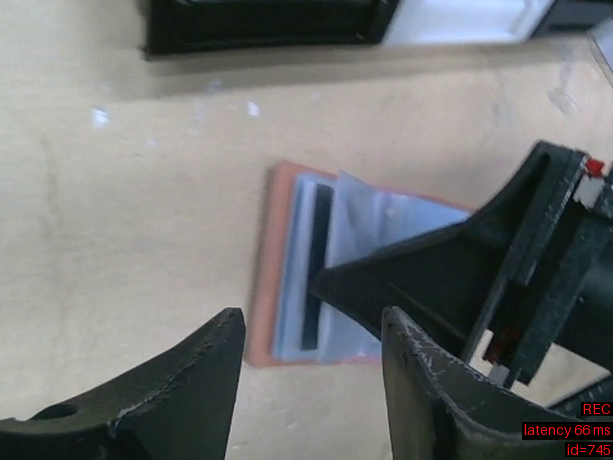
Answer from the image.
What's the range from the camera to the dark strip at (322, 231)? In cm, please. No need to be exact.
The dark strip at (322, 231) sits about 26 centimetres away.
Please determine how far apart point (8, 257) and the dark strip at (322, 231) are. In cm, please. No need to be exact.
approx 14 centimetres
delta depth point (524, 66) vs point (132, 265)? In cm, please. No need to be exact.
About 13 centimetres further away.
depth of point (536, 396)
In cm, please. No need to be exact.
Estimated at 37 centimetres.
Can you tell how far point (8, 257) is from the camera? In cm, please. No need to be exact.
About 20 centimetres.
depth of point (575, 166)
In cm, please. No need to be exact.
Somewhere near 16 centimetres.
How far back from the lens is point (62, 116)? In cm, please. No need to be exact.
Looks like 21 centimetres.
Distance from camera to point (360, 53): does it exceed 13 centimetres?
Yes
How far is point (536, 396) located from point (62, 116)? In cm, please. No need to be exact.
Looks like 37 centimetres.
